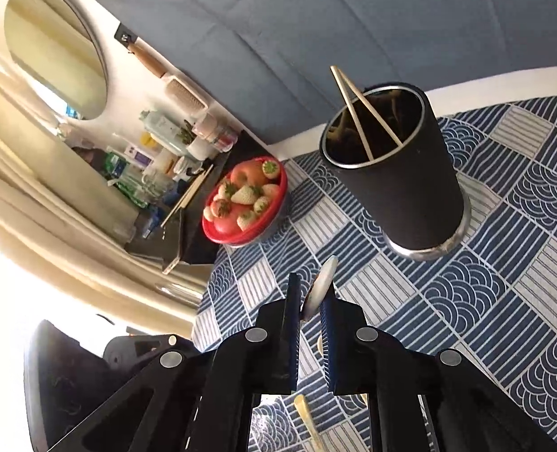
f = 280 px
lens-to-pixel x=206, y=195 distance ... 62 cm.
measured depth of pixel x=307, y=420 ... 27 cm.
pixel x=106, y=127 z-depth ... 83 cm.
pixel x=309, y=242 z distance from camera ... 42 cm.
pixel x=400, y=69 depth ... 37 cm.
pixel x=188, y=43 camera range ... 44 cm.
